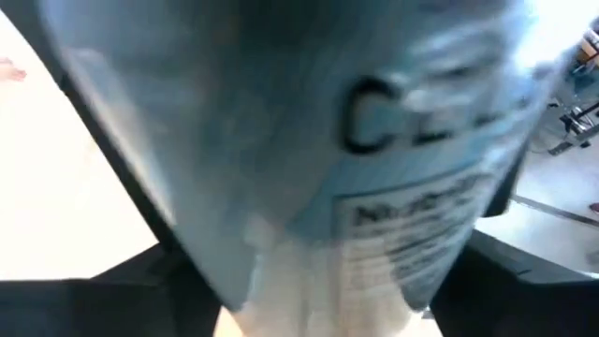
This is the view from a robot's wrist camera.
Q1. How far is point x=556, y=251 from me, looking through this camera, in metres? Format: JSON
A1. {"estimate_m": 2.10}

Q2. Estimate the camera's range to point x=518, y=229. Measure in metres. Format: JSON
A2. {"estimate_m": 2.06}

Q3. How far does the camera sit from point x=92, y=255, in metres? Format: JSON
A3. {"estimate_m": 0.27}

Q4. What distance separates point x=51, y=93 from the camera, in metres? Format: JSON
A4. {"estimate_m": 0.34}

Q5. Need depth of point x=174, y=256 from the camera. Measure in metres. Format: JSON
A5. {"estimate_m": 0.07}

Q6. Point x=573, y=104 is how far from the camera, in metres? Format: JSON
A6. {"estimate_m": 2.55}

Q7. I'd like the distance from the camera to point x=597, y=125. Measure in metres. Format: JSON
A7. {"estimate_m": 2.73}

